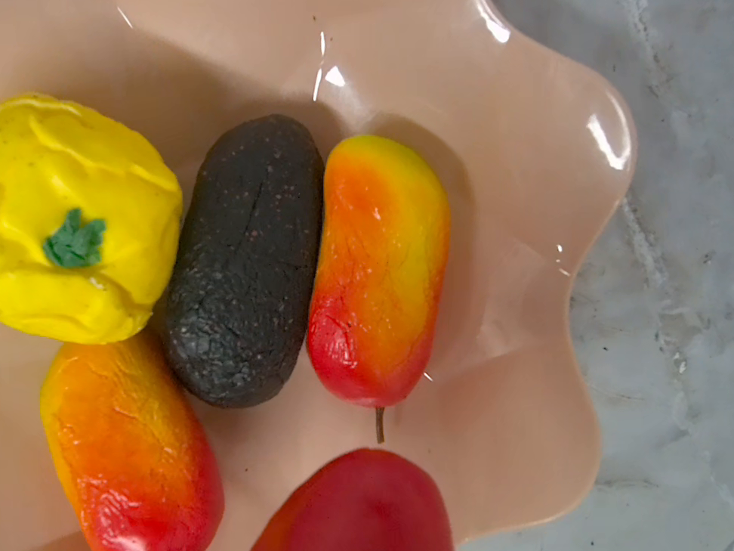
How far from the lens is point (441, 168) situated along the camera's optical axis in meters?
0.18

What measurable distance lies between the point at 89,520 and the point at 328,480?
0.289 ft

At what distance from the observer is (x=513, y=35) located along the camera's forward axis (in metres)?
0.16

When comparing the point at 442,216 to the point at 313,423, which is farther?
the point at 313,423

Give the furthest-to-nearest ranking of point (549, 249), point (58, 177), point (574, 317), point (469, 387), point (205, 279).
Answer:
point (574, 317)
point (469, 387)
point (549, 249)
point (205, 279)
point (58, 177)

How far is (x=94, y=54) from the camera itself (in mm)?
163

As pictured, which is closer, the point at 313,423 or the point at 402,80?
the point at 402,80

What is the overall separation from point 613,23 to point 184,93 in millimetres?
173

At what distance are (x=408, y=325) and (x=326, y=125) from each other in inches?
3.06

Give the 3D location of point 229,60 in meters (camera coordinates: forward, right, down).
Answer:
(0.175, -0.047, -0.068)

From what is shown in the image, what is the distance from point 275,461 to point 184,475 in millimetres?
51

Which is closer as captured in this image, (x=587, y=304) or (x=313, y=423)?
(x=313, y=423)

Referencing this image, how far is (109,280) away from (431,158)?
0.369 feet

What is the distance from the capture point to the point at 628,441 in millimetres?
237

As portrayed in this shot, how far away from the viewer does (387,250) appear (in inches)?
5.95

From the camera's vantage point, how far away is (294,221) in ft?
0.51

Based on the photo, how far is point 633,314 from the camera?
0.760ft

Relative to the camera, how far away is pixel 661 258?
0.760ft

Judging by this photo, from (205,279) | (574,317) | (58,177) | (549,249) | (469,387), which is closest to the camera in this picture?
(58,177)

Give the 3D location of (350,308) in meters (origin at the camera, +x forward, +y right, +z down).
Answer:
(0.152, -0.005, 0.010)

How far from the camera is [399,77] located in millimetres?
175

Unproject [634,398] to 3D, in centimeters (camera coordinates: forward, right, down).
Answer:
(23.6, 12.1, 5.3)

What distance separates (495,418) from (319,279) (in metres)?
0.08
